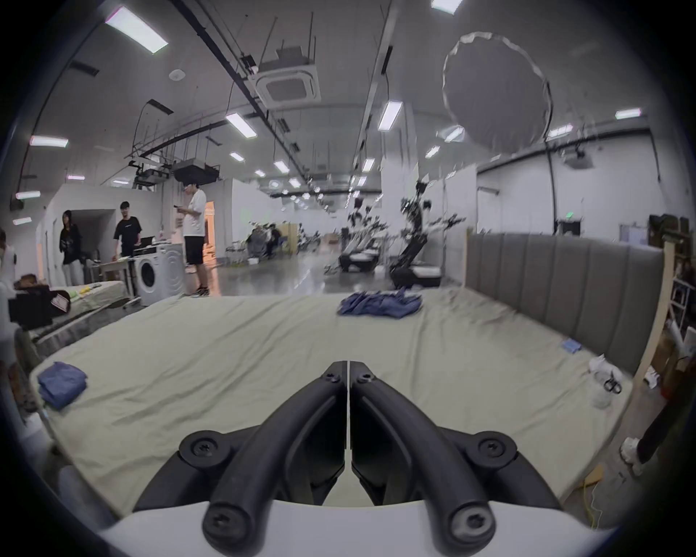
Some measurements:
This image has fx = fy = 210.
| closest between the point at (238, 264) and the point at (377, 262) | the point at (377, 262) |
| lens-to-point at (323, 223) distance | 7.9m |
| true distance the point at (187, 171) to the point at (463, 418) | 8.1m |
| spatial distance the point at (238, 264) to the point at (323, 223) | 3.6m |
